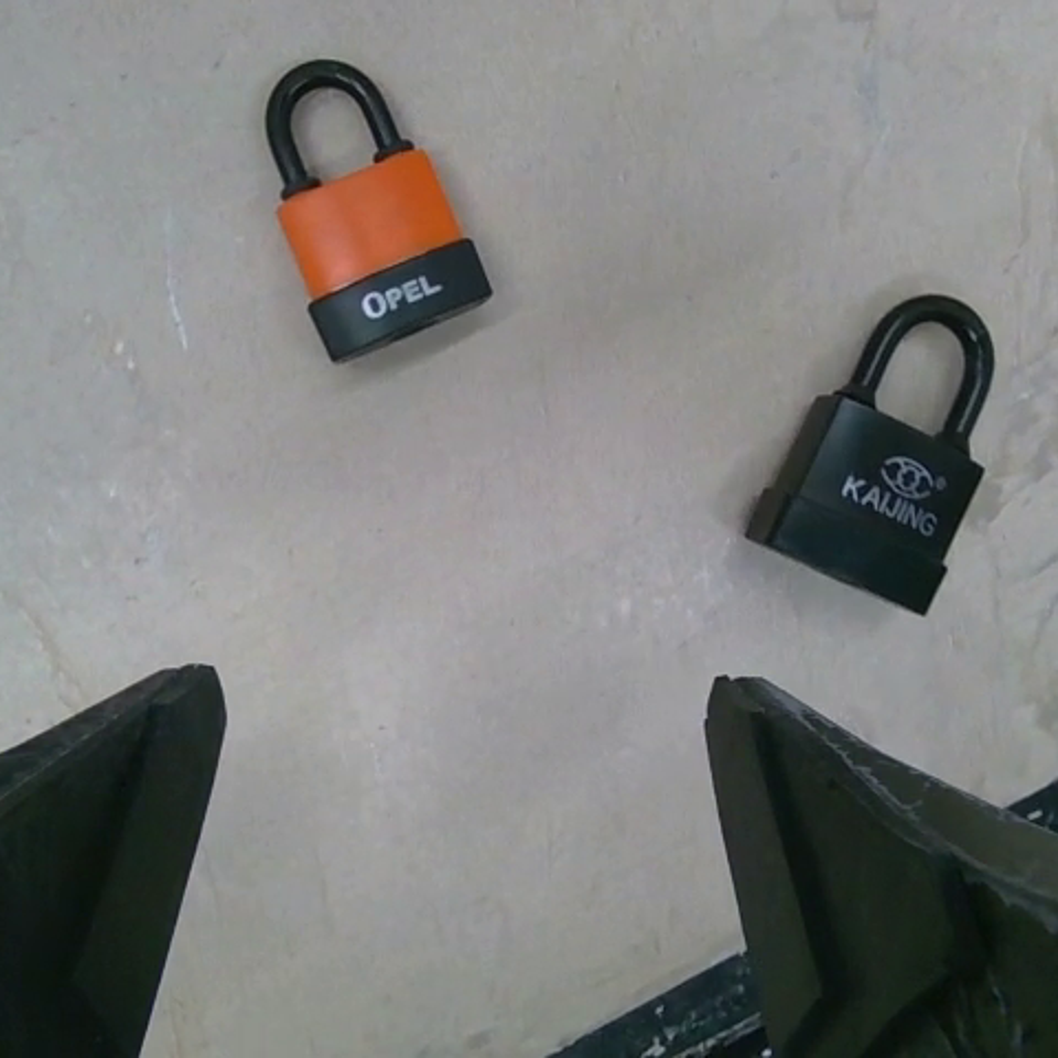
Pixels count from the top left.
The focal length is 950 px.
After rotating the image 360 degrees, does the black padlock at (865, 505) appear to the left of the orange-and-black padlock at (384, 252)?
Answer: no
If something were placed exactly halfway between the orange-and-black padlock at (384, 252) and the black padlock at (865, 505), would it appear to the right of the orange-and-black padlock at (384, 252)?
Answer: yes
